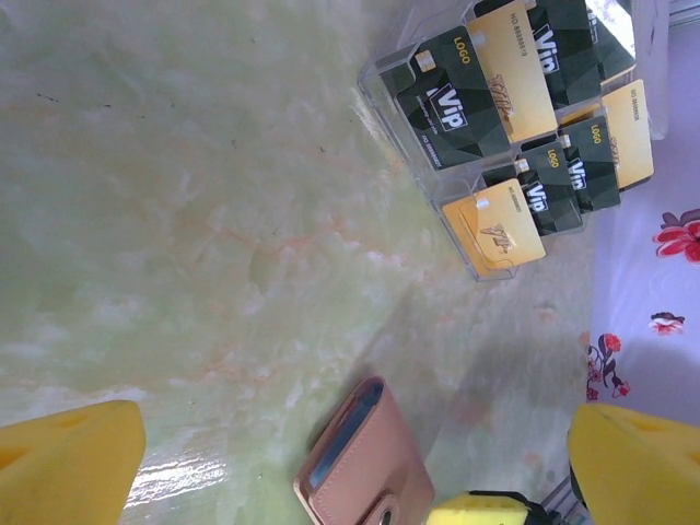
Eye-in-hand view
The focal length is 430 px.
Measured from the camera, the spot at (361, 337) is 25 cm away.
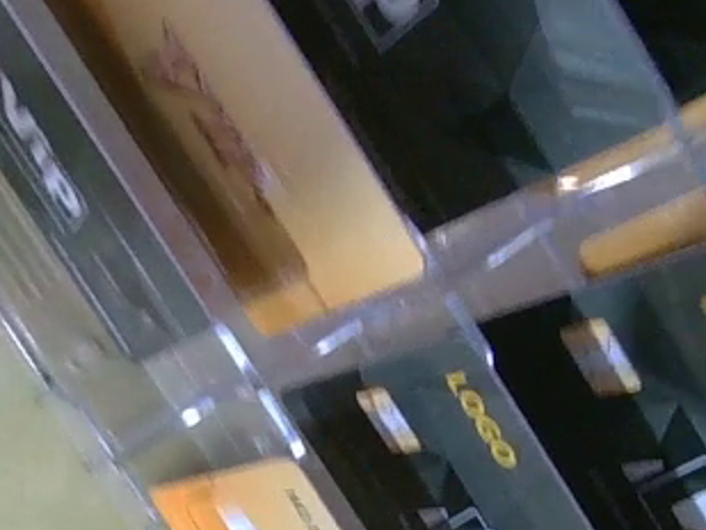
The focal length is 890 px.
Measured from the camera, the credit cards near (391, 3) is 12 cm away.
